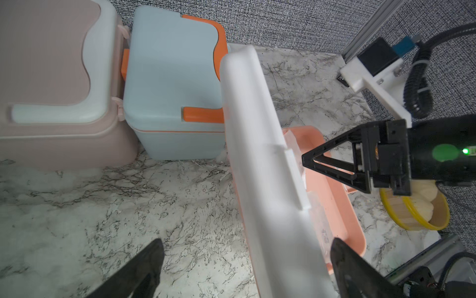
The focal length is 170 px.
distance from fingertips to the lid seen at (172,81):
9 inches
